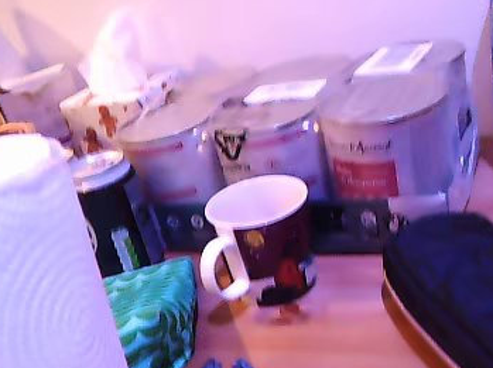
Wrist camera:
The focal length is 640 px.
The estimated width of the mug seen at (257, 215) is 8.0 centimeters.
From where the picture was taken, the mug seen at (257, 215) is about 49.6 centimeters away.
